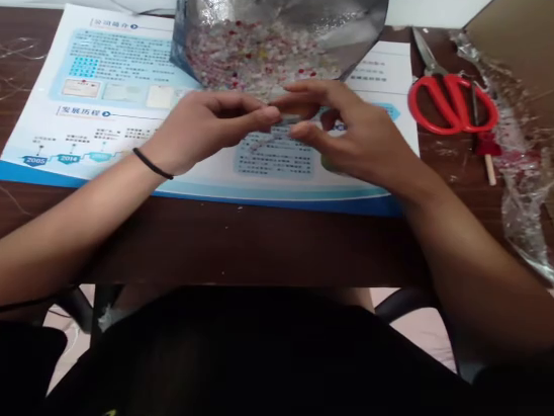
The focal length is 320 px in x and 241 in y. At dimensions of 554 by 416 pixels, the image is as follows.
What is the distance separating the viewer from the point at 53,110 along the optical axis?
0.28 metres

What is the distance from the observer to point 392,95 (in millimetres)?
373

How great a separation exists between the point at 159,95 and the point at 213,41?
0.11 m

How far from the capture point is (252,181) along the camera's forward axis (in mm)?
321

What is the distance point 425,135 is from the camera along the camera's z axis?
379 millimetres

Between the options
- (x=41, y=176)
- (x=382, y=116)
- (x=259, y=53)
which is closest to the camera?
(x=382, y=116)

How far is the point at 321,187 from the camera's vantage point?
0.33 meters

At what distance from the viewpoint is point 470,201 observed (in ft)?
1.24

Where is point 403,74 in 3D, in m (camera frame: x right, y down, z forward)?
(0.150, -0.209, 0.377)

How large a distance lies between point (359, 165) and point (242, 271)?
0.840ft

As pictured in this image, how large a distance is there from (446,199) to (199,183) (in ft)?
0.67

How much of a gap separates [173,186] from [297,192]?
12.1 cm

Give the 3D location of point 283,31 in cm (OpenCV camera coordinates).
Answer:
(1.1, -26.8, 33.3)

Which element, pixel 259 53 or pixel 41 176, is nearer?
pixel 41 176

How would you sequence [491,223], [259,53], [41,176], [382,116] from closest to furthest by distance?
1. [382,116]
2. [41,176]
3. [259,53]
4. [491,223]

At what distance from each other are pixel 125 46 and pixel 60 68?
8.0 cm

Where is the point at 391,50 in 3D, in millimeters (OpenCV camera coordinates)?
(141, -254, 379)

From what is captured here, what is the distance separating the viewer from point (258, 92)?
1.101 ft

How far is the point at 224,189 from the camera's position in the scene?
1.028 feet

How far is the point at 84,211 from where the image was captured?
0.23 meters

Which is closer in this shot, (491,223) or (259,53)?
(259,53)

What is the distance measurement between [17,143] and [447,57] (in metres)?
0.51
